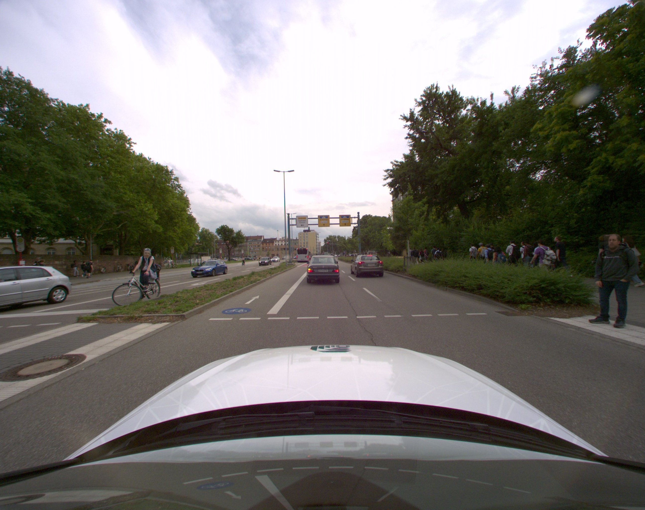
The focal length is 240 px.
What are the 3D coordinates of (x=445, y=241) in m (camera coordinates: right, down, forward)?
(10.81, -1.12, 21.98)

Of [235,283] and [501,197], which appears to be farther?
[501,197]

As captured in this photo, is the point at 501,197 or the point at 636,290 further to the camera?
the point at 501,197

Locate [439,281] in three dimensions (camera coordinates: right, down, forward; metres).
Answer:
(4.73, 1.15, 10.15)

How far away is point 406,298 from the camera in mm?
7946

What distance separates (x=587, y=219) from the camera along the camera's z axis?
11919 millimetres

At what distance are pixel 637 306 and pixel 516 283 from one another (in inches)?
93.9

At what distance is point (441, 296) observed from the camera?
321 inches

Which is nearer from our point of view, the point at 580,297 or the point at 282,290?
the point at 580,297

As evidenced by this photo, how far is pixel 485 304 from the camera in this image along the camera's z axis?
22.5 ft

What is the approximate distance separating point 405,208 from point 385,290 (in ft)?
27.2

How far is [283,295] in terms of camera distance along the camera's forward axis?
874 cm

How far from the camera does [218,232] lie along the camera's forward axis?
6929 cm

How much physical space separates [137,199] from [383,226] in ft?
180

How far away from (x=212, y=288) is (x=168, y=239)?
125 ft

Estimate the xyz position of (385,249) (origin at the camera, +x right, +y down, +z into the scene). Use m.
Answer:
(16.20, -1.12, 67.11)

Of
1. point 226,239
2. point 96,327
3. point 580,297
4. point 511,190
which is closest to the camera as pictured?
point 96,327

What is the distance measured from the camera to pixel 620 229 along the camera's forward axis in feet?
35.4

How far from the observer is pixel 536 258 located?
8.77 metres

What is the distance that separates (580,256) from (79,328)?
18.3 m

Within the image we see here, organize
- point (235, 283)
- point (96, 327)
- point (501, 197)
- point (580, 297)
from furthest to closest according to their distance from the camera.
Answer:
point (501, 197) → point (235, 283) → point (580, 297) → point (96, 327)

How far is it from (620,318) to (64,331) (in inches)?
441

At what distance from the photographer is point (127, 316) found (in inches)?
222
